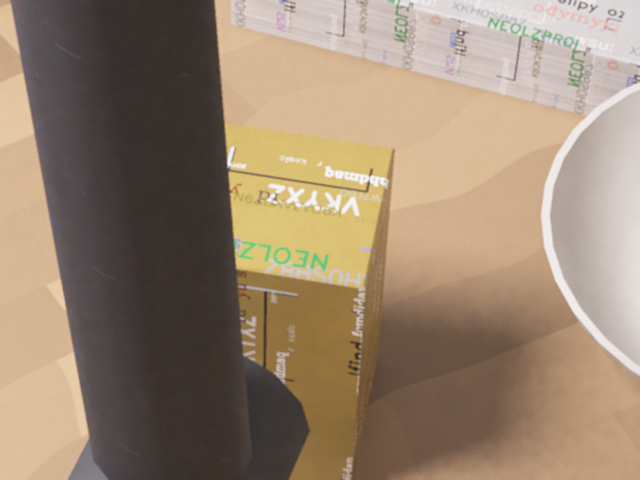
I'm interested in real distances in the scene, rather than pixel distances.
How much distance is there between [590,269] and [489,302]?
42 mm

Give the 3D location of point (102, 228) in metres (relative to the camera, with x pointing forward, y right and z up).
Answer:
(0.520, -0.053, 0.003)

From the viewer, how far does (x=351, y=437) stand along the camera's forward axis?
0.738 meters

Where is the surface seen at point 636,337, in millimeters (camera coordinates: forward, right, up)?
(804, 120, -37)

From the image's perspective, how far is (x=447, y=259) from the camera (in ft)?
2.744

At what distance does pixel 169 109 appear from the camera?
49.1cm

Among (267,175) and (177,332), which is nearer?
(177,332)

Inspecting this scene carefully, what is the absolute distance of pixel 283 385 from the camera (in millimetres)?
645

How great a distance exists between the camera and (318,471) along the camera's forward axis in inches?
29.86

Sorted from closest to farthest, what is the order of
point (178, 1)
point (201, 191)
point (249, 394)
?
point (178, 1) < point (201, 191) < point (249, 394)

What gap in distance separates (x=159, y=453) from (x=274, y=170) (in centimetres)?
14.3

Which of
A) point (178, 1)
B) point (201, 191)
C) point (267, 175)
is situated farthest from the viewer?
point (267, 175)

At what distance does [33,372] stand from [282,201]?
0.499 ft

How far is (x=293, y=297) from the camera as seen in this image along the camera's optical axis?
68.4 centimetres

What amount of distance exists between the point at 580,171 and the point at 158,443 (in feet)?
0.928

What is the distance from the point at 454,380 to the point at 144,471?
8.81 inches

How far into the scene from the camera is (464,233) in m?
0.845

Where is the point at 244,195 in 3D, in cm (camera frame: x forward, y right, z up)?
(69.6, -2.5, 1.5)

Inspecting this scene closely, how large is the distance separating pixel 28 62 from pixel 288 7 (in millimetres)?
413

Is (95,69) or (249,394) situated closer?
(95,69)

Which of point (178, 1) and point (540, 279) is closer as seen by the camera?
point (178, 1)

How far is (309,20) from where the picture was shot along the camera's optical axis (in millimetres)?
898

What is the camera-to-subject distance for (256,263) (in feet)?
2.225
